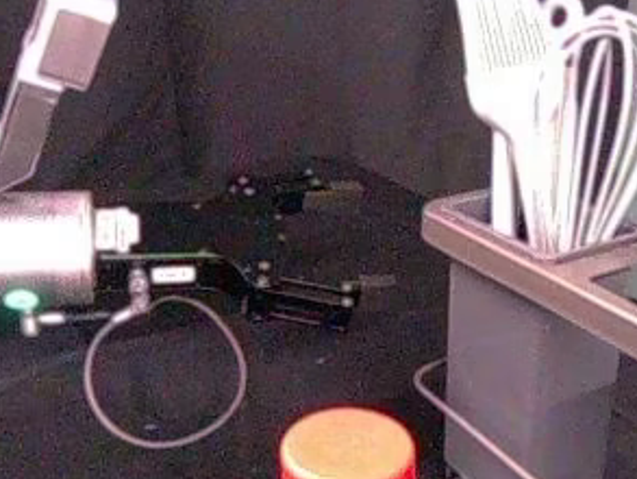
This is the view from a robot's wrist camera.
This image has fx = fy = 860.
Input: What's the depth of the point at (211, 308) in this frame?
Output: 611 millimetres
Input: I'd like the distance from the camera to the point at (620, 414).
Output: 495 millimetres
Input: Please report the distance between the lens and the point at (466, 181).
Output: 1017 millimetres
